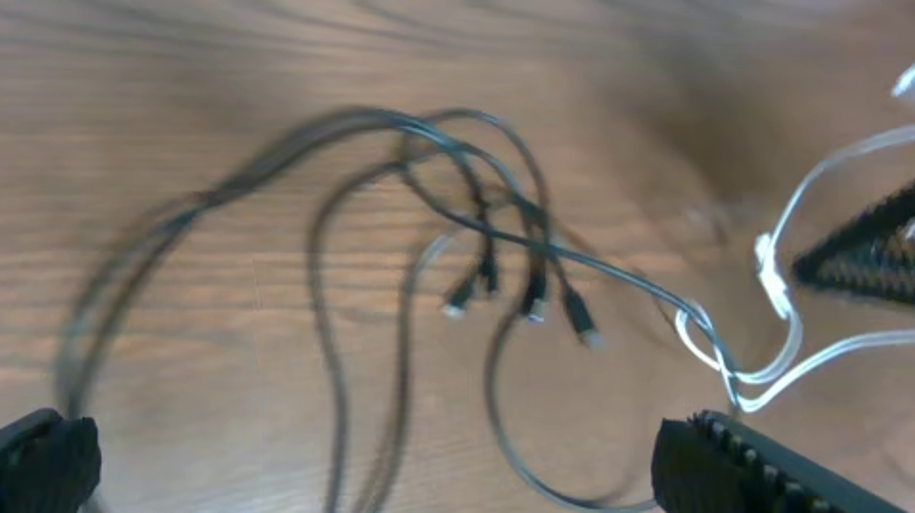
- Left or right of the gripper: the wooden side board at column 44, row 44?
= left
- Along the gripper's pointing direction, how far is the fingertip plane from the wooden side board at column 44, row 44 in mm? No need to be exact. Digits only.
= 320
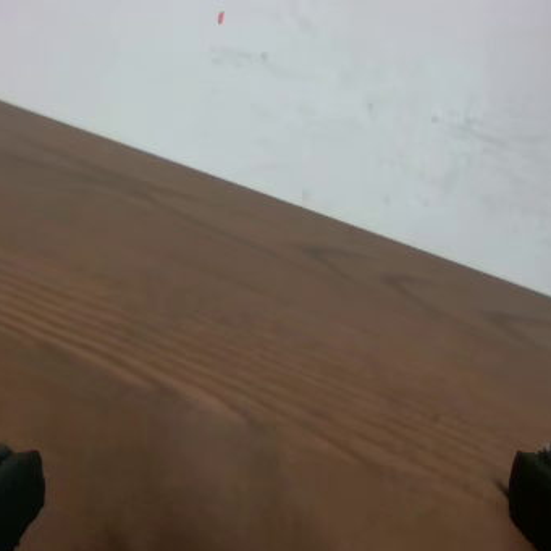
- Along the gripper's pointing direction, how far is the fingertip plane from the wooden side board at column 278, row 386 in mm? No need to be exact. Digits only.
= 222
